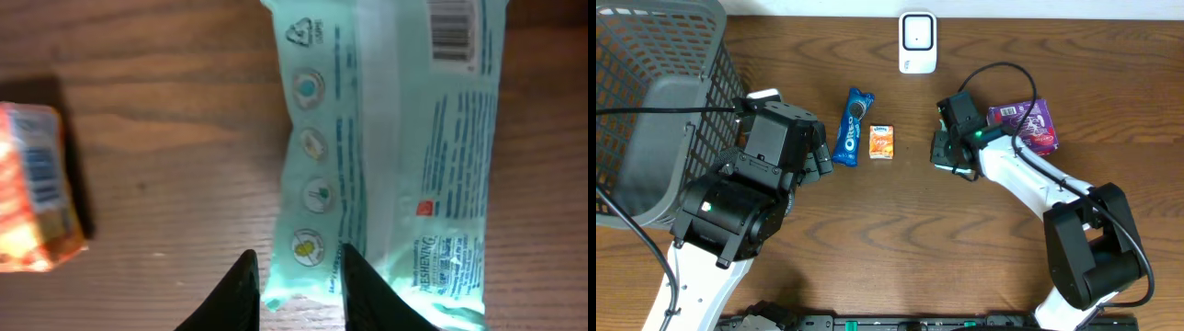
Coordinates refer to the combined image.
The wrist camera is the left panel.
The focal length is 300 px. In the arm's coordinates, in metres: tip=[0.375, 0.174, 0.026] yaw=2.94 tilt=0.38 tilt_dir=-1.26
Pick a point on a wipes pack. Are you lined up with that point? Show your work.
Wipes pack: pixel (394, 138)
Where the gripper would land: (293, 267)
Gap right in the image ≈ 0.031 m
Gap up in the image ≈ 0.043 m
Image right, in the arm's axes = (cos(yaw), sin(yaw)) = (cos(2.94), sin(2.94)) = (-0.980, 0.200)
Image up, in the arm's axes = (-sin(yaw), cos(yaw)) = (-0.200, -0.980)
Move = gap right * image right + gap up * image up = 0.031 * (-0.980, 0.200) + 0.043 * (-0.200, -0.980) = (-0.039, -0.036) m
Goal = tip + move = (0.375, 0.174) + (-0.039, -0.036) = (0.336, 0.138) m
Length of the move = sqrt((-0.039)^2 + (-0.036)^2) = 0.053 m
Lined up (within 0.02 m)? 0.053 >= 0.02, so no
